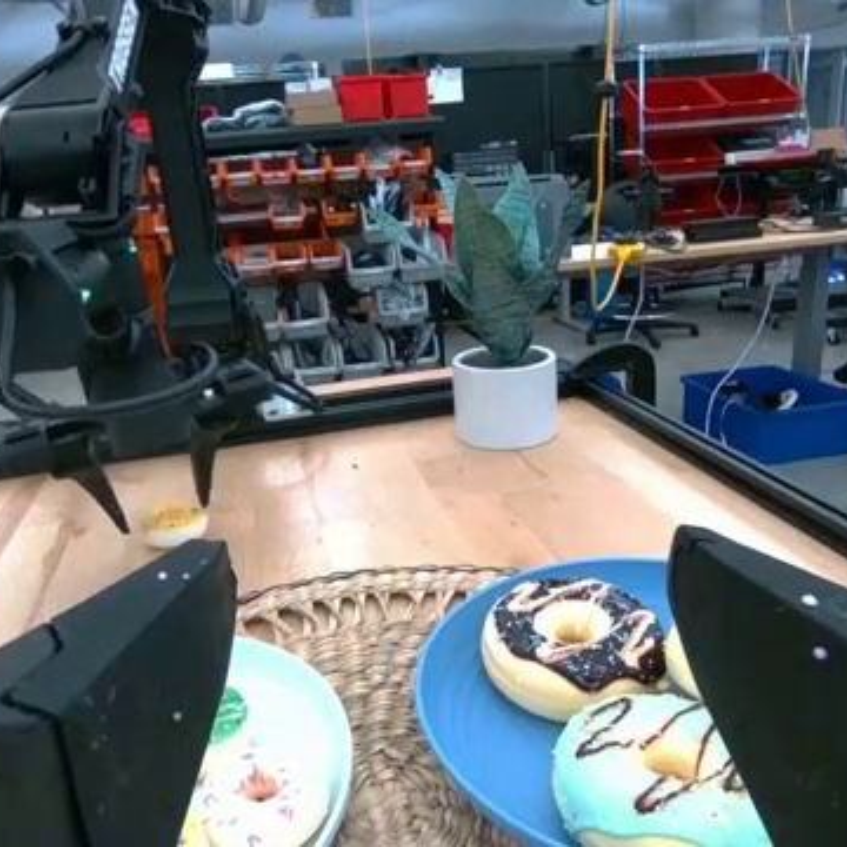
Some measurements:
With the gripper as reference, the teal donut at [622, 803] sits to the right.
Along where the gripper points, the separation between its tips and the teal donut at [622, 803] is 4 inches.
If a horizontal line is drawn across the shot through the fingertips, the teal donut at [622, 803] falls below it.
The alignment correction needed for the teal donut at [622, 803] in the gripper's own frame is 3 inches right and 6 inches down.
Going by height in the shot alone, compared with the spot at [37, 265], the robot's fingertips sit lower.
